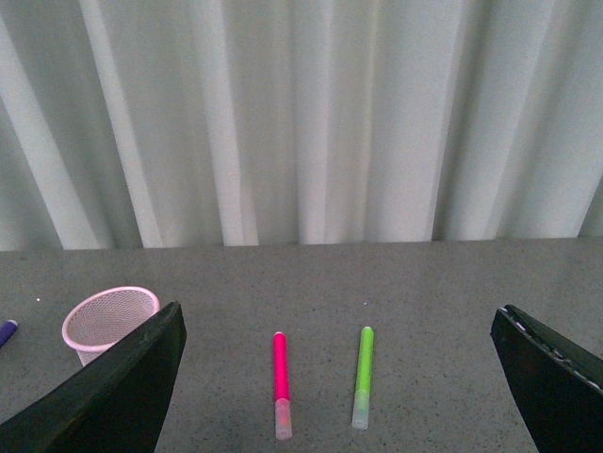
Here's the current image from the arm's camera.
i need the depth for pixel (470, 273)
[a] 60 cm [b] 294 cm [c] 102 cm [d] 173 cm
a

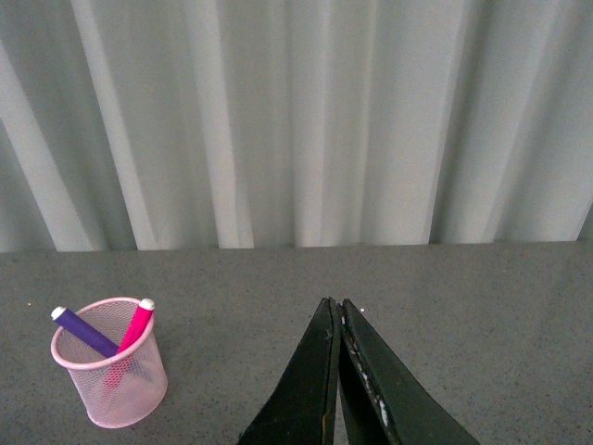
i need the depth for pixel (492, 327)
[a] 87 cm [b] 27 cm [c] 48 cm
c

